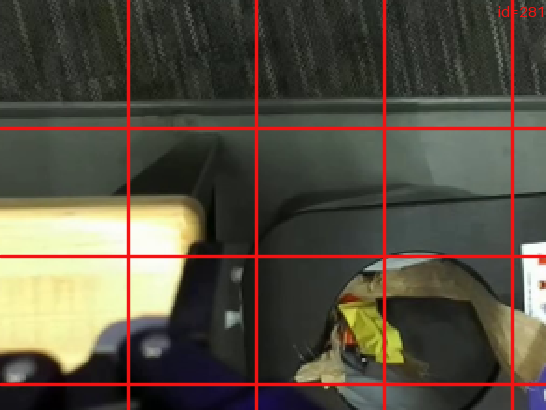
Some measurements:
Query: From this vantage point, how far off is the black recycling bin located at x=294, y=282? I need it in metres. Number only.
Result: 0.82
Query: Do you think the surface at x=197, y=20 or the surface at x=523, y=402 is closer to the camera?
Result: surface at x=523, y=402
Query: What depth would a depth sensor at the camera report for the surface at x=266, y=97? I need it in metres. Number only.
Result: 1.27
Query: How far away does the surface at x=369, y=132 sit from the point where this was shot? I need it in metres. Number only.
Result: 1.28
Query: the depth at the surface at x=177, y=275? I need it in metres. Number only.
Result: 0.29
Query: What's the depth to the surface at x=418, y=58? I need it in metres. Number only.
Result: 1.27
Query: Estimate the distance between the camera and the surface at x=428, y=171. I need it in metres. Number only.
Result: 1.30
